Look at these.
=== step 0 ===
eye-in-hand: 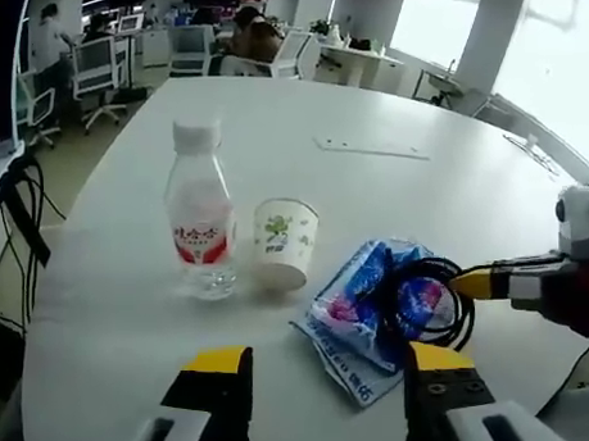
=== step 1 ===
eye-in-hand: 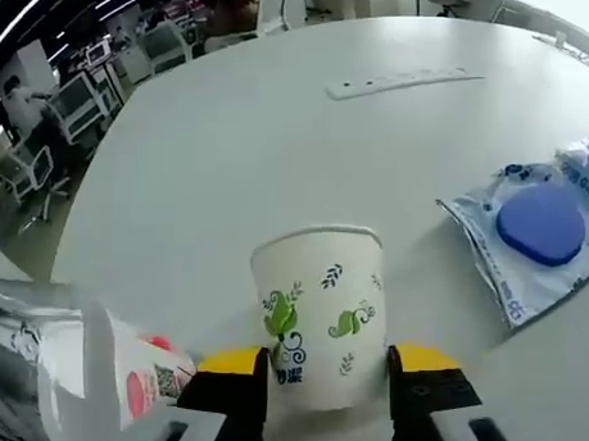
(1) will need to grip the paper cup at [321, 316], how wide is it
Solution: 5.1 centimeters
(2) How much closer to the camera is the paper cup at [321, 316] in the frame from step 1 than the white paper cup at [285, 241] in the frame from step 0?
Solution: 14.8 centimeters
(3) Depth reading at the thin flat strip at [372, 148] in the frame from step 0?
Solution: 57.9 centimeters
